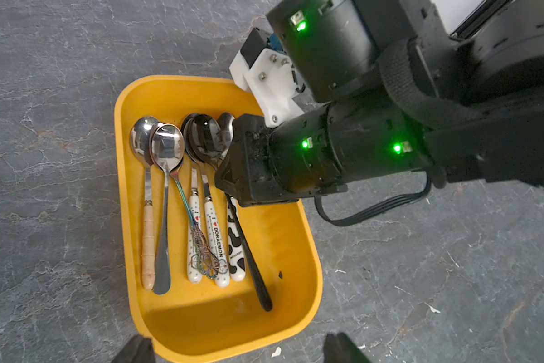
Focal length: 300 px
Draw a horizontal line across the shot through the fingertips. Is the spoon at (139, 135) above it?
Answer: yes
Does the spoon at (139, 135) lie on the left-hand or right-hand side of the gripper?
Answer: left
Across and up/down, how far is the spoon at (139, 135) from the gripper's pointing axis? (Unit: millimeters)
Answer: left by 106, then down by 26
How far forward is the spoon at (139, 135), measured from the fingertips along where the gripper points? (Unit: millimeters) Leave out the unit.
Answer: 248
